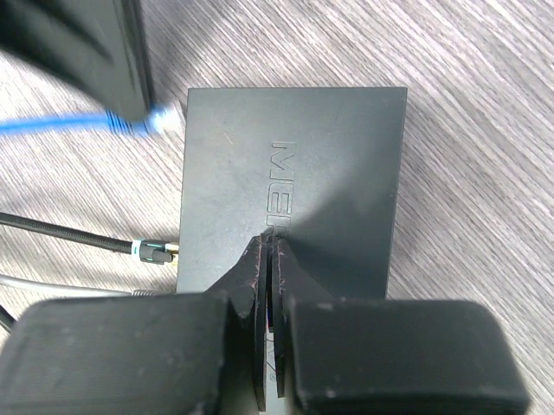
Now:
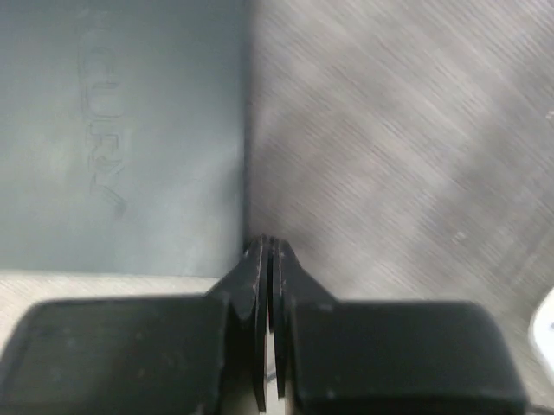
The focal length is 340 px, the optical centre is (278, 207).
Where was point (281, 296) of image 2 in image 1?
on the gripper
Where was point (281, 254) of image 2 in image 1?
on the gripper
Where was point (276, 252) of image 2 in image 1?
on the gripper
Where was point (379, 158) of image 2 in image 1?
out of view
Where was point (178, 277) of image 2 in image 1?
out of view
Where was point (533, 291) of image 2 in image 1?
out of view
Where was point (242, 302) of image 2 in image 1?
on the gripper
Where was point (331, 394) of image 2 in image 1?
on the gripper
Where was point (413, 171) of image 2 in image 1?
out of view
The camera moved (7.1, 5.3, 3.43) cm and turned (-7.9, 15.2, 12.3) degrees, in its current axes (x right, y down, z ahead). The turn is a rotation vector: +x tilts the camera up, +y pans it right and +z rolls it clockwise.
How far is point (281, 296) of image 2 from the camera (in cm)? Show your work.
In image 1: it moves with the camera, so can't triangulate
Estimated depth: about 8.4 cm
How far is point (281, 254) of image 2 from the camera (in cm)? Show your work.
In image 1: it moves with the camera, so can't triangulate
Estimated depth: about 12.1 cm
